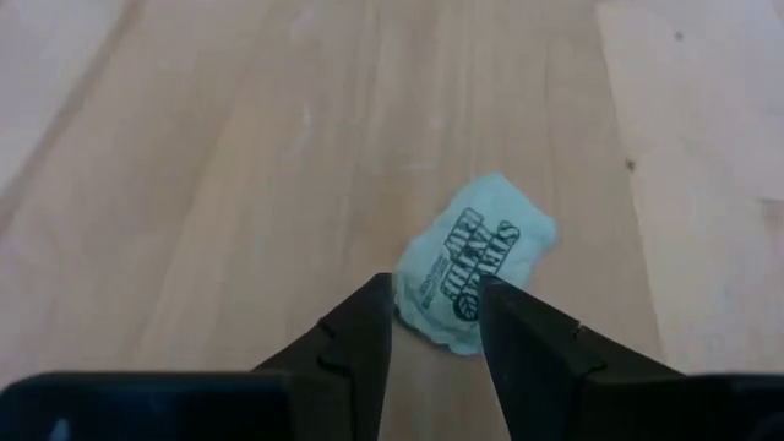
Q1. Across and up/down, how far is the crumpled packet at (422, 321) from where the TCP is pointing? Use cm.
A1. left 0.3 cm, down 0.5 cm

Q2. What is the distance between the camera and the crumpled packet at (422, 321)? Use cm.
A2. 10.4 cm

